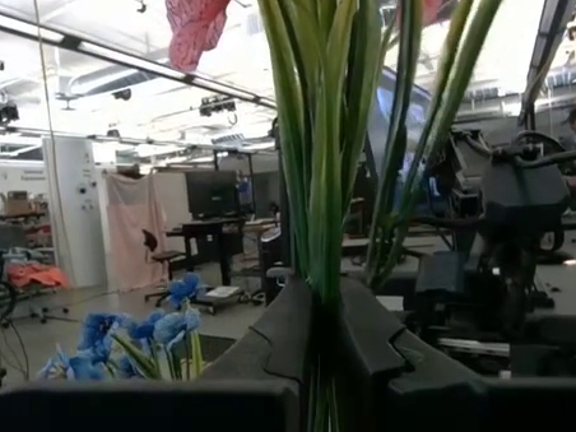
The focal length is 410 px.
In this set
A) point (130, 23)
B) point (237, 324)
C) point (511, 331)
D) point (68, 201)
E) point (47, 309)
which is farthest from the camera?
point (68, 201)

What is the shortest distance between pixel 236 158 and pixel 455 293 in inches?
196.82

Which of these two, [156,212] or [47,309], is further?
[156,212]

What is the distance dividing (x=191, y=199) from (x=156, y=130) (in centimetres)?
143.1

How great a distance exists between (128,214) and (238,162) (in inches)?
62.00

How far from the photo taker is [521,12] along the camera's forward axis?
3367 mm

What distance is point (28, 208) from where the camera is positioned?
5.021 meters

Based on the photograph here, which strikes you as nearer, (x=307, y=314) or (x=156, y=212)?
(x=307, y=314)

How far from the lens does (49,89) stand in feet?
15.673

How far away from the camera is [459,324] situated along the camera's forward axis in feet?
1.157

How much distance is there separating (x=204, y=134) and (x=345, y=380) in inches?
212.47

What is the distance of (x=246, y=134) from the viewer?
5.222 m

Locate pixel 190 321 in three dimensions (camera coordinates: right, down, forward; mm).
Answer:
(-65, 71, 273)

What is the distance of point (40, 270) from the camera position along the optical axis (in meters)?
4.744

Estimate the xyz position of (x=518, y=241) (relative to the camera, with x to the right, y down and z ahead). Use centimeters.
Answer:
(19.1, 2.1, 34.7)

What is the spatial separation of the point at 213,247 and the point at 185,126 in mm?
1646

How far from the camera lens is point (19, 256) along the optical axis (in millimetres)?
4566

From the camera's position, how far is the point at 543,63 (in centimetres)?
320.7

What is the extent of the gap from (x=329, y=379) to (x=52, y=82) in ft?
18.819

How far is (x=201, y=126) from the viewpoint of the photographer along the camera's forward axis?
5241 millimetres

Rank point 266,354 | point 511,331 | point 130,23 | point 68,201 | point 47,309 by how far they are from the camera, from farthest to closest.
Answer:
point 68,201 → point 47,309 → point 130,23 → point 511,331 → point 266,354

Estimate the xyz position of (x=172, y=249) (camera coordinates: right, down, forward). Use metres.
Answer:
(-1.422, 0.407, 5.025)

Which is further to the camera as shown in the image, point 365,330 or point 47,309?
point 47,309
